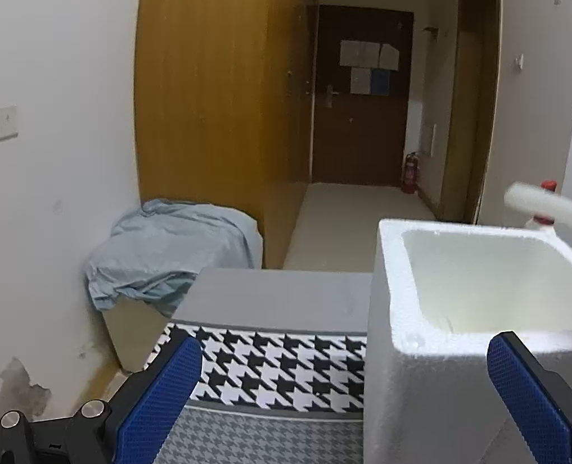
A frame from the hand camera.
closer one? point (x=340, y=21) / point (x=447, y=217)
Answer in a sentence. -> Looking at point (x=340, y=21) and point (x=447, y=217), what sits nearer the lens is point (x=447, y=217).
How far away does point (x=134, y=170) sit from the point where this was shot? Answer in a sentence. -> The estimated depth of point (x=134, y=170) from the camera is 1.43 m.
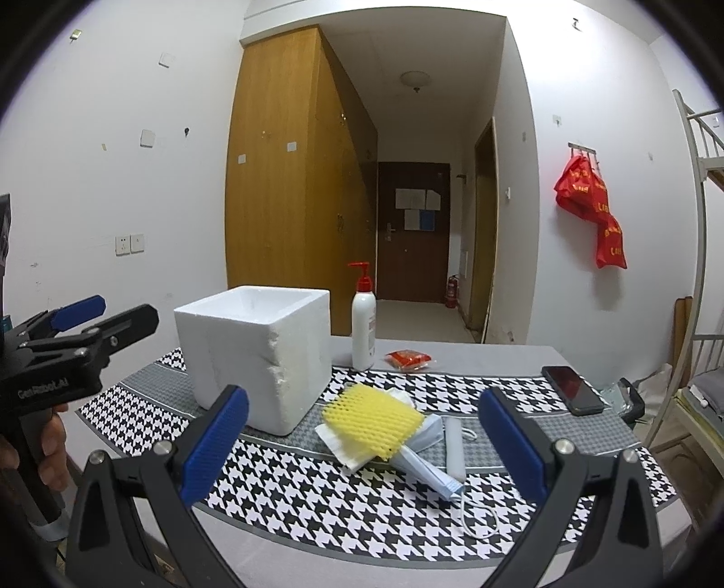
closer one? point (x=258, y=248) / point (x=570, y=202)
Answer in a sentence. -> Looking at point (x=258, y=248) and point (x=570, y=202), what sits nearer the lens is point (x=570, y=202).
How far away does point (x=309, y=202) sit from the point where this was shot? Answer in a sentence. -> The estimated depth of point (x=309, y=202) from the camera is 1.54 m.
